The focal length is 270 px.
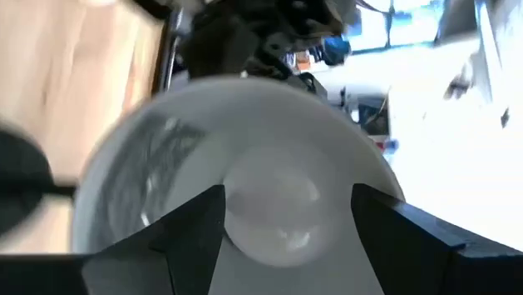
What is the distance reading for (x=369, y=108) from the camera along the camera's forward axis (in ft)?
11.018

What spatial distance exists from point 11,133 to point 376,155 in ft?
1.230

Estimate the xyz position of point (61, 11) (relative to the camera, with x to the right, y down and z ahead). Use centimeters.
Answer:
(-26.5, -17.8, 35.8)

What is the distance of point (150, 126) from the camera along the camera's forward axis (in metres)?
0.111

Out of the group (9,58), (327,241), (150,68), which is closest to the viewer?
(327,241)

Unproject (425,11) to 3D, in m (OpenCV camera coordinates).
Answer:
(1.964, -1.612, 3.165)

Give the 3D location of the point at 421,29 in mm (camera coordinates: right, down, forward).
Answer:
(1918, -1413, 3188)

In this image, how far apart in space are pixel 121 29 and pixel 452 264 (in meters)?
0.525

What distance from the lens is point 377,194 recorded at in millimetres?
91

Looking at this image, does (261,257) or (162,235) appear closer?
(162,235)

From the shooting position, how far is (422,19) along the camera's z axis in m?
3.181

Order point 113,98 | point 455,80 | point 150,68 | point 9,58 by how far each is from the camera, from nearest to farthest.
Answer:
1. point 9,58
2. point 113,98
3. point 150,68
4. point 455,80

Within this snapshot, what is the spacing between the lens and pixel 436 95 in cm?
310.8

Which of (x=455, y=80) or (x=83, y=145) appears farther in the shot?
(x=455, y=80)

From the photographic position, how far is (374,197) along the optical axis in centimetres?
8.9

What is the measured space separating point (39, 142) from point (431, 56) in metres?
3.765

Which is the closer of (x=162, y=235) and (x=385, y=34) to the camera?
(x=162, y=235)

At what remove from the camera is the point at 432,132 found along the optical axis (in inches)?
121.58

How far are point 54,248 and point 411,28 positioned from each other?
3.884m

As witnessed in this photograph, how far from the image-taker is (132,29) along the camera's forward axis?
1.537 ft

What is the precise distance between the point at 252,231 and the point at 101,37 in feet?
1.383

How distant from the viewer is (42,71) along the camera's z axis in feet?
1.087

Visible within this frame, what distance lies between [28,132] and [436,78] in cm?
372.5
